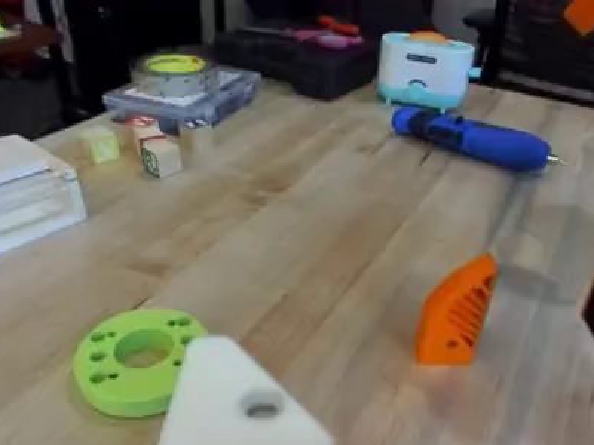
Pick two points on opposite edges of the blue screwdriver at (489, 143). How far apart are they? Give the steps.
Real size: about 22.6 cm
Endpoints: (392, 119), (562, 161)
Size in pixels = sqrt((562 - 392)^2 + (161 - 119)^2) = 175 px
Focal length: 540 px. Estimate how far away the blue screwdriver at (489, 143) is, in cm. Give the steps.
Depth = focal length * real size / size in pixels = 540 * 22.6 / 175 = 69.7 cm
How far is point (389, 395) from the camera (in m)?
0.369
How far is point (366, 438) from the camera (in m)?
0.339
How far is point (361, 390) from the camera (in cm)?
37.0
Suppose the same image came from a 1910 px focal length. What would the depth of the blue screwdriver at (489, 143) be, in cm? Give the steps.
Depth = focal length * real size / size in pixels = 1910 * 22.6 / 175 = 246.7 cm
